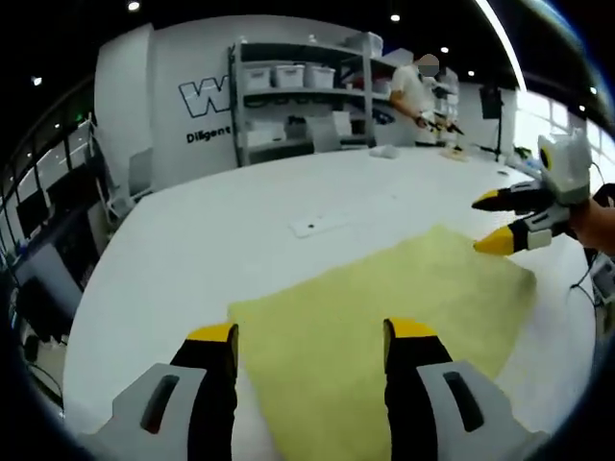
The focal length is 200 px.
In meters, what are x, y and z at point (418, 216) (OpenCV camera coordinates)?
(0.209, -0.026, 0.362)

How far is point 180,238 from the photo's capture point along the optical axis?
13.24 inches

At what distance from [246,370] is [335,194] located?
1.326ft

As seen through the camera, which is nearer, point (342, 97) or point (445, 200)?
point (445, 200)

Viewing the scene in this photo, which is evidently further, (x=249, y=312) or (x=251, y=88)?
(x=251, y=88)

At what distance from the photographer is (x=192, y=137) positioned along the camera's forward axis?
1.87 m

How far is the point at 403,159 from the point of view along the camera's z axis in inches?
32.45

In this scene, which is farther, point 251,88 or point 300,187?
point 251,88

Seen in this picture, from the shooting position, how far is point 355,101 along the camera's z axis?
259.0cm

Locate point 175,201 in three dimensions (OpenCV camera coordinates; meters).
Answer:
(-0.420, -0.088, 0.524)

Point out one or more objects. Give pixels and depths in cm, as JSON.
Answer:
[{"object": "table", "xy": [193, 250], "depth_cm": 30.2}, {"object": "cloth", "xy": [384, 307], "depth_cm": 18.9}]

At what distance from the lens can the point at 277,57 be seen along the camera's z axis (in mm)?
1725

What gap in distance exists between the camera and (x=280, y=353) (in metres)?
0.15

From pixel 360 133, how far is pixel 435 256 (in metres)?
2.78

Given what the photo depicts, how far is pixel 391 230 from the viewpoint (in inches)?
12.82

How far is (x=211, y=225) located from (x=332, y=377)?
0.35 metres

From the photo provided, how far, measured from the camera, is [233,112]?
77.71 inches

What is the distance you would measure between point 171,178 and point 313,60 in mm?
2321
